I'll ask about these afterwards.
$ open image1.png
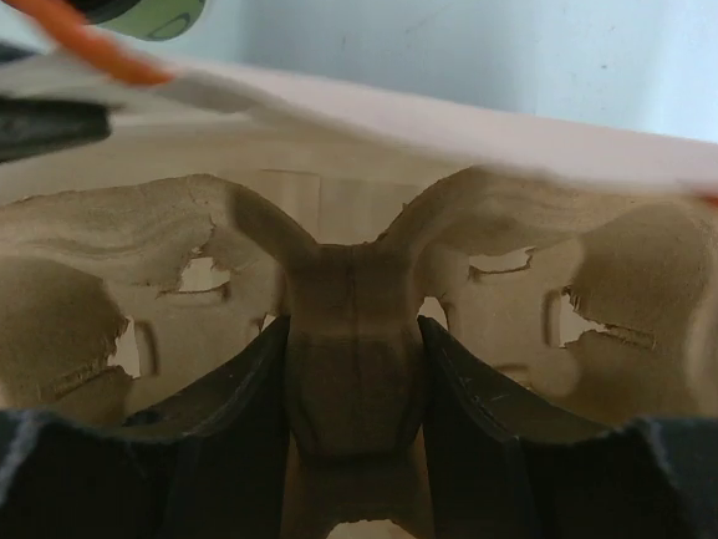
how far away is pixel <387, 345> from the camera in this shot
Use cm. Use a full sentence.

Looking through the camera, pixel <387, 345> is about 11.4 centimetres away.

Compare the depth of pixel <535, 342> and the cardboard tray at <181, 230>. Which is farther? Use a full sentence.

Comparing the cardboard tray at <181, 230> and pixel <535, 342>, the more distant object is pixel <535, 342>.

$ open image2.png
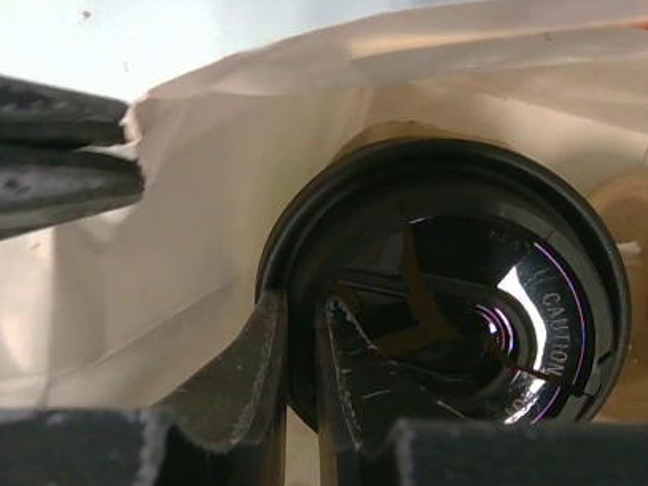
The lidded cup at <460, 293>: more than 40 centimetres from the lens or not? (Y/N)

N.

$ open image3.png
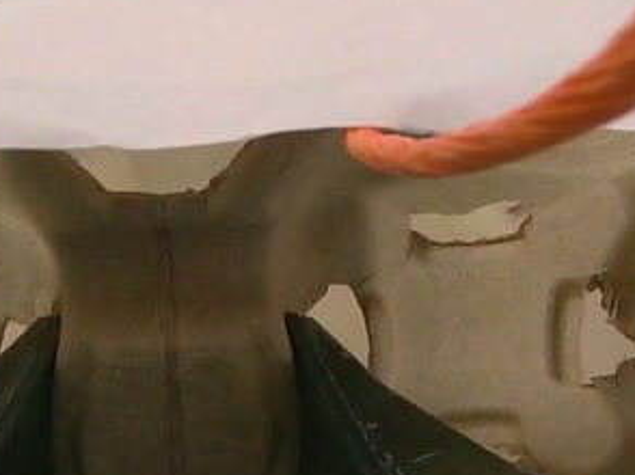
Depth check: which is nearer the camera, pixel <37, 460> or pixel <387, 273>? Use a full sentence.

Comparing pixel <37, 460> and pixel <387, 273>, the smaller distance from the camera belongs to pixel <37, 460>.

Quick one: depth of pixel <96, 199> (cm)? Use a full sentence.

Pixel <96, 199> appears at a camera distance of 11.8 centimetres.

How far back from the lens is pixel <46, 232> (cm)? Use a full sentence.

The distance from the camera to pixel <46, 232> comes out to 11.8 centimetres.

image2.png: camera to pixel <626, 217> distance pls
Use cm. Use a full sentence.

Pixel <626, 217> is at a depth of 28.6 centimetres.

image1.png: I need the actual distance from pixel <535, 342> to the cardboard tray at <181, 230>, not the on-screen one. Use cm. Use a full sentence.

distance from pixel <535, 342> to the cardboard tray at <181, 230> is roughly 11.3 centimetres

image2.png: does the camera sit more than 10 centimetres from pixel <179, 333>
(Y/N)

Y.

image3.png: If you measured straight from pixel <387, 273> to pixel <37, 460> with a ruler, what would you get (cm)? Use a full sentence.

Between pixel <387, 273> and pixel <37, 460>, the distance is 7.3 centimetres.

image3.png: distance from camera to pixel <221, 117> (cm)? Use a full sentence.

The estimated depth of pixel <221, 117> from the camera is 10.7 centimetres.

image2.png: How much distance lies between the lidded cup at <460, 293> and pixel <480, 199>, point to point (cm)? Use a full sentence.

A string stretched from the lidded cup at <460, 293> to pixel <480, 199> would measure 2.6 centimetres.

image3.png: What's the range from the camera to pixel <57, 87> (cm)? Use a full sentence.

In camera coordinates, pixel <57, 87> has a depth of 10.4 centimetres.

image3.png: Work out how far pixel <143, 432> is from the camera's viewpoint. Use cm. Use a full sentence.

The camera is separated from pixel <143, 432> by 10.9 centimetres.

